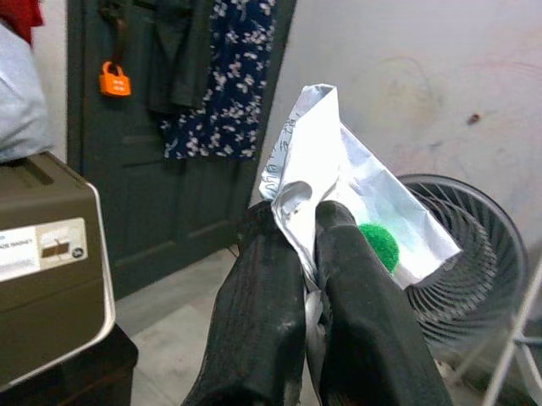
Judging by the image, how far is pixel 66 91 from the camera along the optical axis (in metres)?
0.786

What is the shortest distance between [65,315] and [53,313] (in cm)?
1.5

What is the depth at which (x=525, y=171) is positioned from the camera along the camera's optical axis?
1035mm

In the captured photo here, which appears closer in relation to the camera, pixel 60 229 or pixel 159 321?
pixel 60 229

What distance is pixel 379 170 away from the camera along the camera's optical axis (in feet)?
0.384

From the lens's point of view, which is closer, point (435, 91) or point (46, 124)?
point (46, 124)

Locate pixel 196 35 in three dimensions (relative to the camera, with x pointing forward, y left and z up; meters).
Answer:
(0.879, 0.188, 0.432)

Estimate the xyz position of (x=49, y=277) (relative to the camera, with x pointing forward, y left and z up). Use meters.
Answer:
(0.380, 0.246, -0.085)

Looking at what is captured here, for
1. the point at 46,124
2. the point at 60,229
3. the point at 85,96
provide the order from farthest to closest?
the point at 85,96 > the point at 46,124 > the point at 60,229

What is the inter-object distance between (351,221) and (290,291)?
0.027 metres

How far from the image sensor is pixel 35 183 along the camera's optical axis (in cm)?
41.9

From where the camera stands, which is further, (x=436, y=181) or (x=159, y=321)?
(x=159, y=321)

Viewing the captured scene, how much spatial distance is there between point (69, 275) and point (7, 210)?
3.97 inches

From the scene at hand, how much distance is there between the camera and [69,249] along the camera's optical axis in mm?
394

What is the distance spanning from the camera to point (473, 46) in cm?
103.8

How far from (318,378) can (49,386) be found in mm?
528

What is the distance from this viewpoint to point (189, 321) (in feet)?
3.761

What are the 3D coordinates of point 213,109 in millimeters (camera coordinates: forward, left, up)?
(1118, 183, 301)

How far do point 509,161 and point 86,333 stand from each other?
119.9 cm

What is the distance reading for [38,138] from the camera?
462 mm

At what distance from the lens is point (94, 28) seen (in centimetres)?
78.1

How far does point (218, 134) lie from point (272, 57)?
0.405 m

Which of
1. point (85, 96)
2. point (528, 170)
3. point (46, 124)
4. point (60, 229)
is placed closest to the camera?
point (60, 229)
